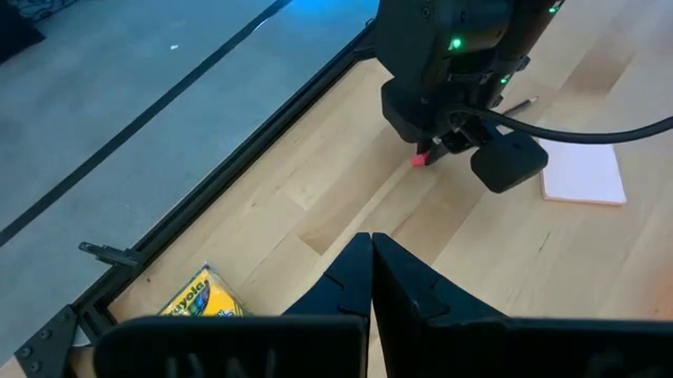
Hey, which is nearer the camera, the pencil at x=521, y=105 or the yellow crayon box at x=200, y=297?
A: the yellow crayon box
B: the pencil
Answer:
A
Hey, which is nearer the camera, the surface at x=615, y=152 or the surface at x=208, y=70?
A: the surface at x=208, y=70
B: the surface at x=615, y=152
Answer:
B
Hey, which is nearer the camera, the surface at x=102, y=217 or the surface at x=229, y=232?
A: the surface at x=229, y=232
B: the surface at x=102, y=217
Answer:
A
Hey, which is nearer the camera, the surface at x=462, y=61 or the surface at x=47, y=214?
A: the surface at x=462, y=61
B: the surface at x=47, y=214
Answer:
A
Camera-to-surface at x=101, y=53 range?
A: 73.6 inches
B: 40.1 inches
C: 248.2 inches
D: 135.2 inches
Answer:
A
